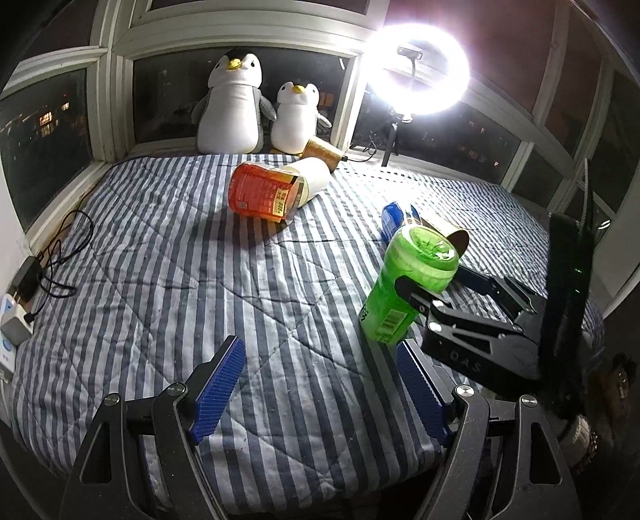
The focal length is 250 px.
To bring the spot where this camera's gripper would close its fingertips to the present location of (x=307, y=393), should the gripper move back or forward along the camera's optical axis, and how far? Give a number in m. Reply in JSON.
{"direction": "forward", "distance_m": 0.078}

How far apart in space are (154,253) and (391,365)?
33.1 centimetres

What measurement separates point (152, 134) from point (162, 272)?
2.002 ft

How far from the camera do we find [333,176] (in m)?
0.541

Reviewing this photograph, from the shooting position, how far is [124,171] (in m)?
0.417

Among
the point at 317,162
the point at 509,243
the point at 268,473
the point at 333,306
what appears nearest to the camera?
the point at 268,473

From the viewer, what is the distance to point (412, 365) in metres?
0.100

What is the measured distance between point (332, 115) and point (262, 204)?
1.688 ft

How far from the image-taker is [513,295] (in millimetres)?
167

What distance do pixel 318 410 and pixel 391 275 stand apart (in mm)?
139

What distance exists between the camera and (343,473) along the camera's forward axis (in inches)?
6.38

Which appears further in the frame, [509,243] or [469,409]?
[509,243]

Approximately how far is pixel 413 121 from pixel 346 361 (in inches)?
31.85

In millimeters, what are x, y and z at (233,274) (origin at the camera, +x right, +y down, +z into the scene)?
(-108, 2, 288)

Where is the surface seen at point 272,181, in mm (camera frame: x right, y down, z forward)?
(-68, -128, 322)

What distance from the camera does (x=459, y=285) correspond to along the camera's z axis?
14.06 inches

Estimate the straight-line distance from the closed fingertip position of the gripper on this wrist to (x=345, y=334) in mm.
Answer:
137

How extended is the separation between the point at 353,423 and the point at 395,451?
53mm

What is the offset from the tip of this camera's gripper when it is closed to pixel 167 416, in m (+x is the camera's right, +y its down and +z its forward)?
(-0.050, 0.012, -0.072)

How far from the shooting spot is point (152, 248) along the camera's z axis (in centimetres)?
28.6

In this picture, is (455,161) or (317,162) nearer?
(317,162)

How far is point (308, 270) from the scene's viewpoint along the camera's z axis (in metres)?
0.319

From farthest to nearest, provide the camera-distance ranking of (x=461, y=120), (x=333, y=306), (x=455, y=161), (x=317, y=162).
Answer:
(x=455, y=161)
(x=461, y=120)
(x=317, y=162)
(x=333, y=306)

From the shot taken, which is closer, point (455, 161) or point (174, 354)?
point (174, 354)

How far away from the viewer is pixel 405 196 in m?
0.548

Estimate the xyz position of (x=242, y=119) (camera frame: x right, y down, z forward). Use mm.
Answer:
(-190, -367, 485)

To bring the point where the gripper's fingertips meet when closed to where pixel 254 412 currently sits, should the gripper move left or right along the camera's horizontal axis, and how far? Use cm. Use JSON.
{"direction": "left", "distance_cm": 5.9}
